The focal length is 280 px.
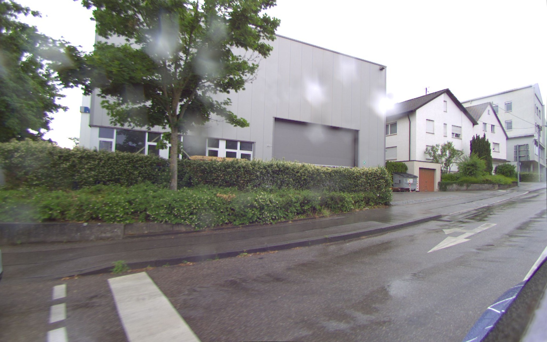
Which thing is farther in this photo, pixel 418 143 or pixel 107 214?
pixel 418 143

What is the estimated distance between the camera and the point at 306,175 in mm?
10407

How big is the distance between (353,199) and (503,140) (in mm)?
48486

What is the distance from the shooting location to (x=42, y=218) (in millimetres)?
6074

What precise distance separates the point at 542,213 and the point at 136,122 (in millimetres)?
14536

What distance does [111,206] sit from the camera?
257 inches

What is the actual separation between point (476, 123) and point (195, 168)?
46.1 m

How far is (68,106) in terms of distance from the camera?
19.4 metres

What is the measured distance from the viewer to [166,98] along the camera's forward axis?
25.9 ft

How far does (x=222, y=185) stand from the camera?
9.22 meters

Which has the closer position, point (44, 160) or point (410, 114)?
point (44, 160)

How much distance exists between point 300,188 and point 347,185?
2.17 metres

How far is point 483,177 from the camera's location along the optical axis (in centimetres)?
2461

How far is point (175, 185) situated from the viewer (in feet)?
27.3

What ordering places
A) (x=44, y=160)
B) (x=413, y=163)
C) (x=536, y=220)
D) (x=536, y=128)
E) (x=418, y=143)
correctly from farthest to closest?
(x=536, y=128), (x=418, y=143), (x=413, y=163), (x=536, y=220), (x=44, y=160)

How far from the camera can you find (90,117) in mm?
15693

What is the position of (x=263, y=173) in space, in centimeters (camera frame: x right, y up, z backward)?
(-21, -19, -984)

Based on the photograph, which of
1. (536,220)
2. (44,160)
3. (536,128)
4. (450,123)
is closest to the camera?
(44,160)

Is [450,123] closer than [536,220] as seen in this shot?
No

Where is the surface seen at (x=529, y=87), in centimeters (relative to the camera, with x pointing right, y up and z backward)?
(4493, 1342, -4901)

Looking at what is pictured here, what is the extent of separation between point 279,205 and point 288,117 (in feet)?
45.1

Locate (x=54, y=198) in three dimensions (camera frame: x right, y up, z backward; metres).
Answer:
(-5.00, -0.69, -6.56)

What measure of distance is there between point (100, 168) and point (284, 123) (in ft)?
49.3
